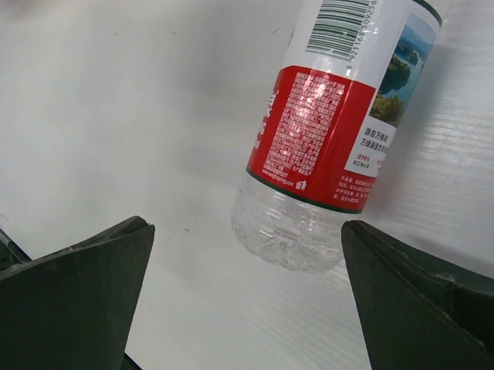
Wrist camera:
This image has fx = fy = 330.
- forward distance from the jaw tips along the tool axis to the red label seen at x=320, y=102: 30 mm.
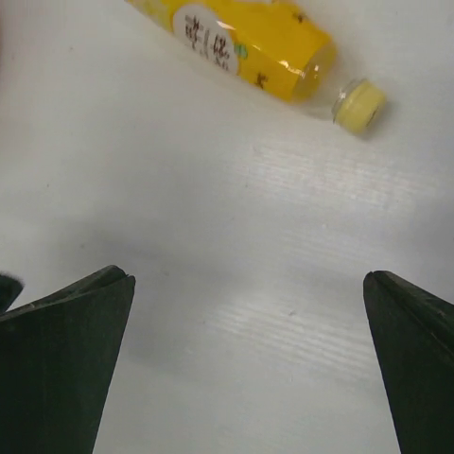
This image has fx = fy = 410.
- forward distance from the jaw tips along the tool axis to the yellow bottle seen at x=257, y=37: 155 mm.
